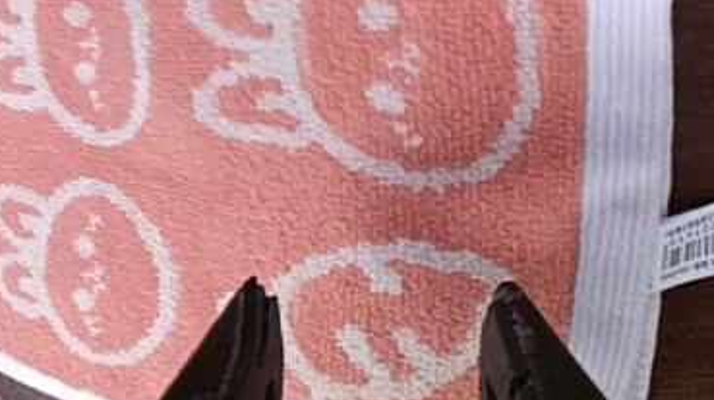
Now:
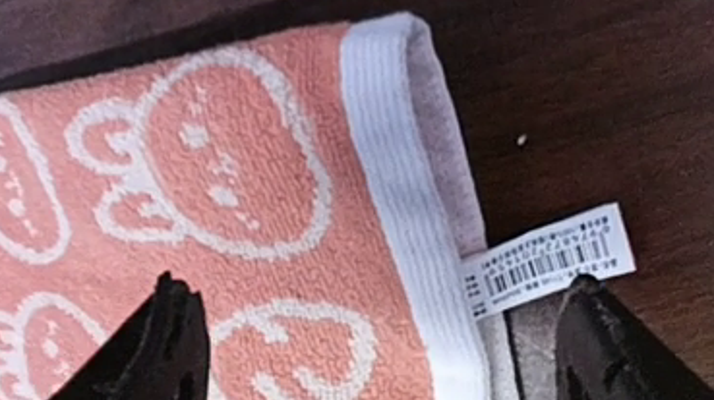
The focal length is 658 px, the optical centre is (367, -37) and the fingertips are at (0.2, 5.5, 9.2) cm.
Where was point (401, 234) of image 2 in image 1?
[604, 179]
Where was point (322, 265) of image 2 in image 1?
[484, 204]
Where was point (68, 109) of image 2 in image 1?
out of view
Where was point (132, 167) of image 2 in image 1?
[271, 43]
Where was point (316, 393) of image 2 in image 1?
[414, 361]
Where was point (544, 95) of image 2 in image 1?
out of view
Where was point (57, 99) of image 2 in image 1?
out of view
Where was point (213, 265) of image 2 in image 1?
[336, 185]
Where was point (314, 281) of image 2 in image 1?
[466, 222]
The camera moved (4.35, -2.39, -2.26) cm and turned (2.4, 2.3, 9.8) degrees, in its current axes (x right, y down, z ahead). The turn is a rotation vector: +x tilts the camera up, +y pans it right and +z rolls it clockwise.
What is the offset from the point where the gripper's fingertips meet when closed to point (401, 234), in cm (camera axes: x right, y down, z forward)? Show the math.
In image 1: (604, 179)
Lens distortion: too large to triangulate
Depth ≈ 11.9 cm
Right of the camera ≈ 0.6 cm
Down from the camera ≈ 5.2 cm
Offset = (right, down, depth) − fingertips = (0.6, 5.2, 11.9) − (0.2, 5.5, 9.2) = (0.4, -0.3, 2.7) cm
Between the fingers? no
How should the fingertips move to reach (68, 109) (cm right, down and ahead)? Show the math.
In image 1: out of view, so can't triangulate
Depth ≈ 14.7 cm
Right of the camera ≈ -7.3 cm
Down from the camera ≈ 3.6 cm
Offset = (right, down, depth) − fingertips = (-7.3, 3.6, 14.7) − (0.2, 5.5, 9.2) = (-7.5, -1.9, 5.5) cm
Between the fingers? no
